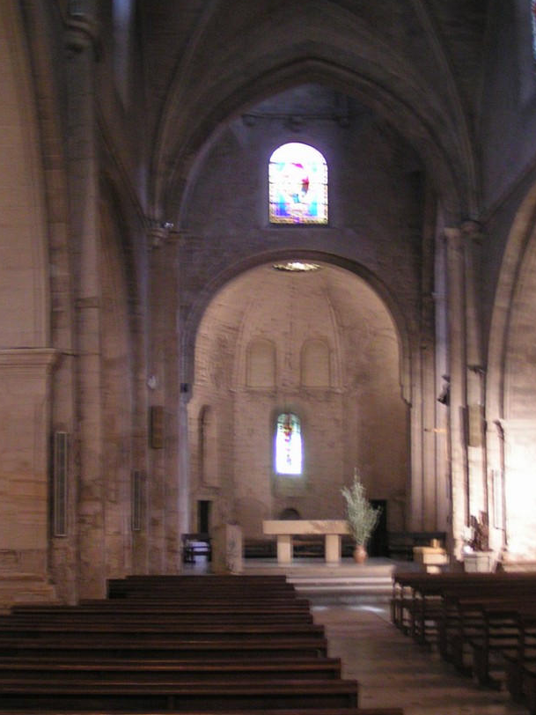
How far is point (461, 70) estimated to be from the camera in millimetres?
19681

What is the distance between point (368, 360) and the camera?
1268 inches

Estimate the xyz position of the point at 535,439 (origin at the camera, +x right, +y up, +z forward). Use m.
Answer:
(5.07, -1.56, 18.09)

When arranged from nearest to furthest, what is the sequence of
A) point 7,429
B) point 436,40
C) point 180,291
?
point 7,429
point 436,40
point 180,291

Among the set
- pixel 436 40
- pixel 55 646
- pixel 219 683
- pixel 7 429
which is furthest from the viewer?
pixel 436 40

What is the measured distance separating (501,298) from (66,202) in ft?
32.2

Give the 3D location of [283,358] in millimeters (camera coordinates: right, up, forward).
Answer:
(532, -48, 32310)

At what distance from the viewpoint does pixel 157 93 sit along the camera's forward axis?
1973cm

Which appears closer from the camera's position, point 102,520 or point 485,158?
point 102,520

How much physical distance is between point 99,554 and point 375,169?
18684mm

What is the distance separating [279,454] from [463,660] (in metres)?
21.7

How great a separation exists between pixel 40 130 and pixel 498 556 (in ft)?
38.4

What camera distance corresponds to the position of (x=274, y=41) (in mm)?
20819

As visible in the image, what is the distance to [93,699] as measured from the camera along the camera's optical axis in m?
5.07

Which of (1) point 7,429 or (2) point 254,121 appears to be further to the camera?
(2) point 254,121

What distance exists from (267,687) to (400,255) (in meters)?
22.9

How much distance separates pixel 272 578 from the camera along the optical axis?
13490mm

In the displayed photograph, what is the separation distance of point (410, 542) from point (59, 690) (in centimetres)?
2145

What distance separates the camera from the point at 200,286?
2667cm

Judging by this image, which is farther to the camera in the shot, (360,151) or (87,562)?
(360,151)

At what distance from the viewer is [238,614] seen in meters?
9.04

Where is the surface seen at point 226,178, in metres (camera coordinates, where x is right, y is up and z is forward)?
(-1.16, 5.01, 27.33)

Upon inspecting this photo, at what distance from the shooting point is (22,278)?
35.9 ft
